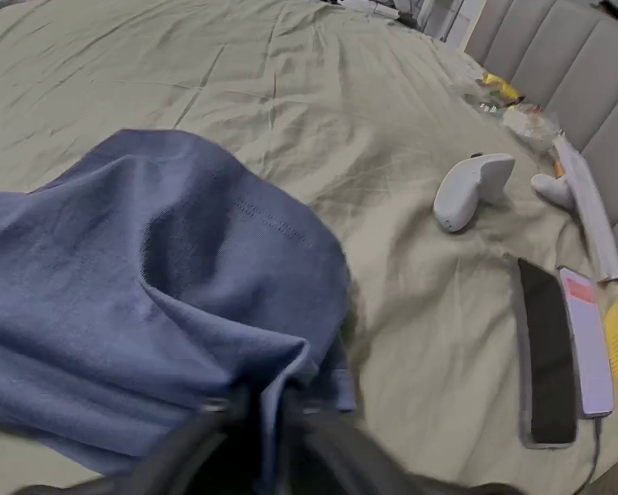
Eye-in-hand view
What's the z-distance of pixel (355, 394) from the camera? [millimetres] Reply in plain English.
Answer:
Pixel (355, 394) sits 143 mm from the camera.
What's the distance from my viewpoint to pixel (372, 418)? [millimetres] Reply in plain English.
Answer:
From the lens, pixel (372, 418) is about 138 mm away.
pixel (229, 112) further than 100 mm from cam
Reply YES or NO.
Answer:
YES.
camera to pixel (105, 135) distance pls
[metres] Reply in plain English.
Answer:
The range from the camera to pixel (105, 135) is 0.198 m.
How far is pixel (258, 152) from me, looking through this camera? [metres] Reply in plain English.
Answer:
Measured from the camera, pixel (258, 152) is 0.228 m away.
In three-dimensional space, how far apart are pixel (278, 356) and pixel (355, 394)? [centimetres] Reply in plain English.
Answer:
The 3D distance between pixel (278, 356) and pixel (355, 394) comes to 6.1 cm.
